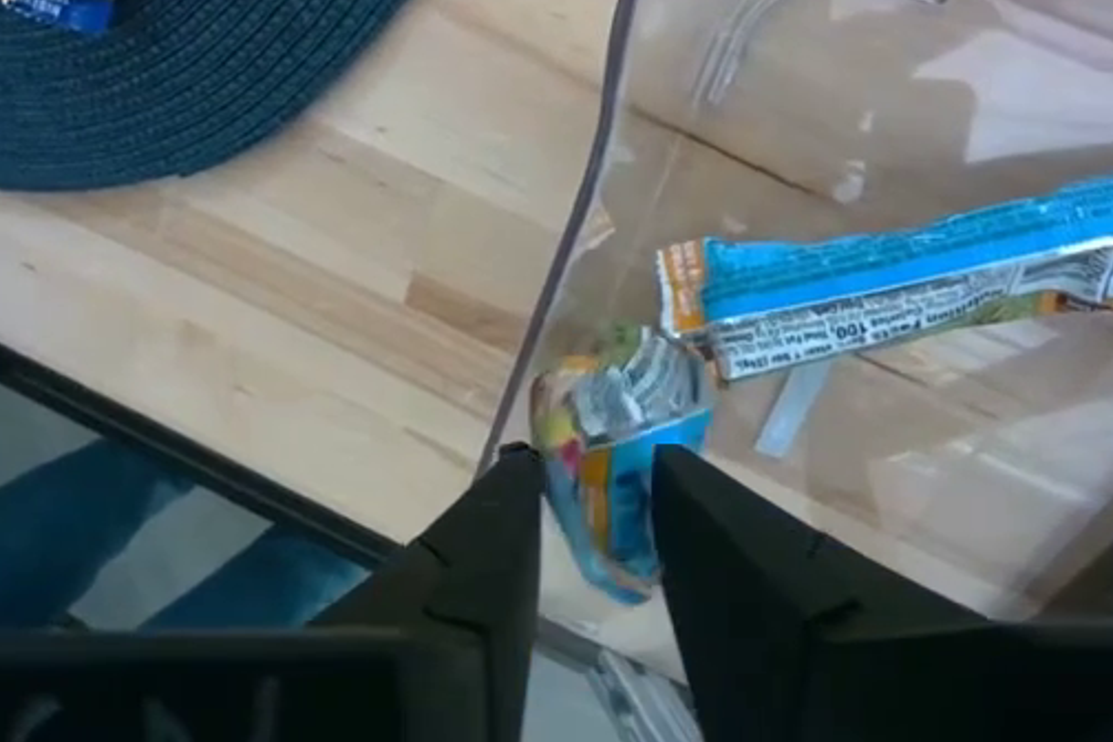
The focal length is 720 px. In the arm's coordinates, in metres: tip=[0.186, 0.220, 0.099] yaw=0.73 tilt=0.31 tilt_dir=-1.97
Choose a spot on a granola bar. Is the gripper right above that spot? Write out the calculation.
Granola bar: at (599, 509)
Where the gripper would land: (611, 481)
Gap right in the image ≈ -0.001 m
Gap up in the image ≈ -0.001 m
Image right, in the arm's axes = (cos(yaw), sin(yaw)) = (cos(0.73), sin(0.73)) = (0.745, 0.667)
Image up, in the arm's axes = (-sin(yaw), cos(yaw)) = (-0.667, 0.745)
Move = gap right × image right + gap up × image up = -0.001 × (0.745, 0.667) + (-0.001) × (-0.667, 0.745) = (0.000, -0.001) m
Goal = tip + move = (0.186, 0.220) + (0.000, -0.001) = (0.186, 0.219) m
Distance to move = √(0.000² + (-0.001)²) = 0.001 m
Lined up (within 0.02 m)? 0.001 < 0.02, so yes
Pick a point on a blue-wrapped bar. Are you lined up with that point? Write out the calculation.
Blue-wrapped bar: at (966, 277)
Where the gripper would land: (611, 481)
Gap right in the image ≈ 0.062 m
Gap up in the image ≈ 0.011 m
Image right, in the arm's axes = (cos(yaw), sin(yaw)) = (cos(0.73), sin(0.73)) = (0.745, 0.667)
Image up, in the arm's axes = (-sin(yaw), cos(yaw)) = (-0.667, 0.745)
Move = gap right × image right + gap up × image up = 0.062 × (0.745, 0.667) + 0.011 × (-0.667, 0.745) = (0.039, 0.050) m
Goal = tip + move = (0.186, 0.220) + (0.039, 0.050) = (0.225, 0.270) m
Distance to move = √(0.039² + 0.050²) = 0.063 m
Lined up (within 0.02 m)? 0.063 ≥ 0.02, so no
